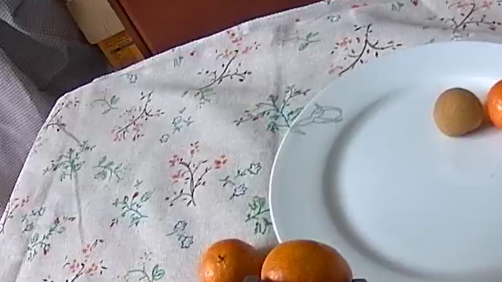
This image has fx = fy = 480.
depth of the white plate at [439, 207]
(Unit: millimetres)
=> The depth is 248mm.
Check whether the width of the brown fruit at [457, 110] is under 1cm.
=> no
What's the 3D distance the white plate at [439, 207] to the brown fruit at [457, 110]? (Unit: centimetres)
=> approx 5.7cm
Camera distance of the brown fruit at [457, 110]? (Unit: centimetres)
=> Around 26.2cm.
